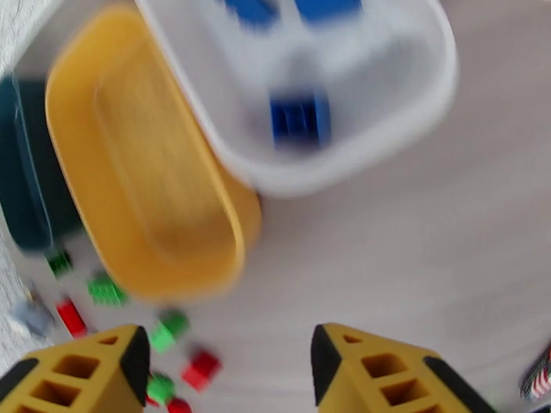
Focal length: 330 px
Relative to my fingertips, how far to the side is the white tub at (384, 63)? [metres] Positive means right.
+0.10
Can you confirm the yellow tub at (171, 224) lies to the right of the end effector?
No.
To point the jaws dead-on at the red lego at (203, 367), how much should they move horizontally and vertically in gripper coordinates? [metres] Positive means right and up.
(-0.04, -0.26)
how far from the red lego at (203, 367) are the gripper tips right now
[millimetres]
294
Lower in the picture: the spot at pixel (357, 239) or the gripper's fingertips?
The gripper's fingertips.
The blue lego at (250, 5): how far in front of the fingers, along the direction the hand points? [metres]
0.19
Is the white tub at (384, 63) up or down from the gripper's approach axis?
up
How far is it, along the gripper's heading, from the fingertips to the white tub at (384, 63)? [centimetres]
16
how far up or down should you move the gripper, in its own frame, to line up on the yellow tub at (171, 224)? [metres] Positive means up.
-0.10
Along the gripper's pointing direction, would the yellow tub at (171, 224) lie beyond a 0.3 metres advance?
No.
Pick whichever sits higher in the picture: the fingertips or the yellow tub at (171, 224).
The yellow tub at (171, 224).
